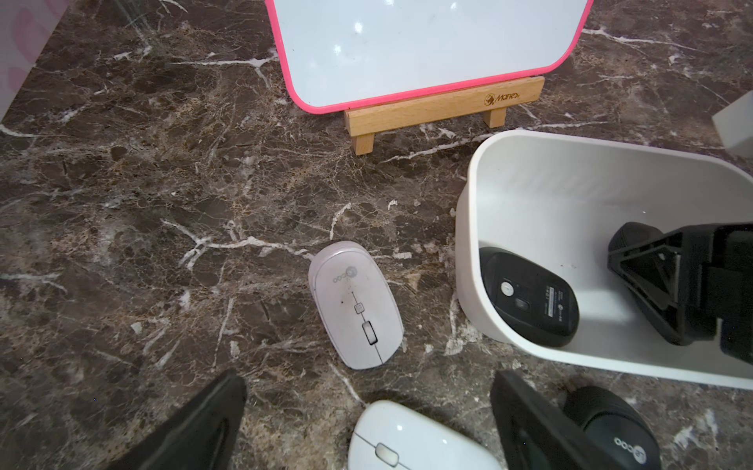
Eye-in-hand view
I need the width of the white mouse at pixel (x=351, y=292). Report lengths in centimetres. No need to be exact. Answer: Probably around 6 cm.
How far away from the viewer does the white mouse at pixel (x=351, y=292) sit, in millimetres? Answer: About 201 mm from the camera.
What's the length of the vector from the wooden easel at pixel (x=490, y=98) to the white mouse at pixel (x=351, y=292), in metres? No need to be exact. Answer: Roughly 0.21 m in a straight line.
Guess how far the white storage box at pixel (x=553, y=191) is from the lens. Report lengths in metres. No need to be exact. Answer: Looks like 0.26 m.
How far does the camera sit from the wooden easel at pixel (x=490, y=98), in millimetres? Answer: 243 mm from the camera.
